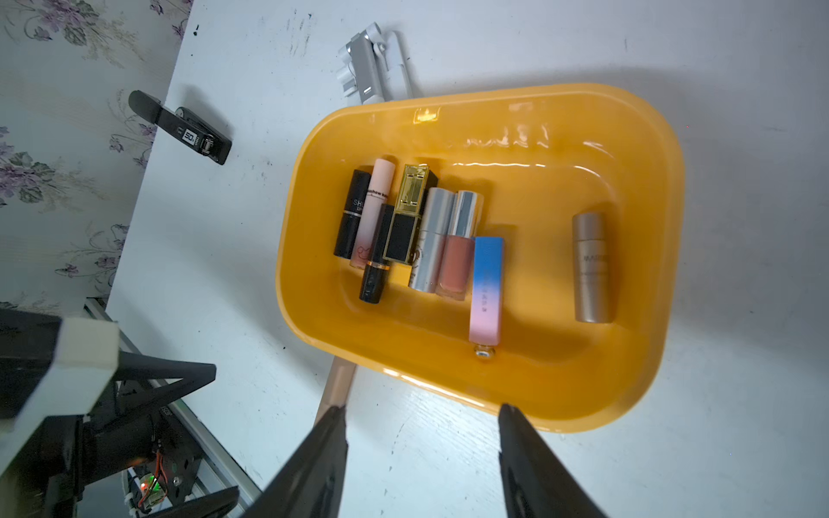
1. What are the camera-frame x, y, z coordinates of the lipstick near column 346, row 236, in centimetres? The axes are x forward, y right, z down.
25.8, -6.2, -1.7
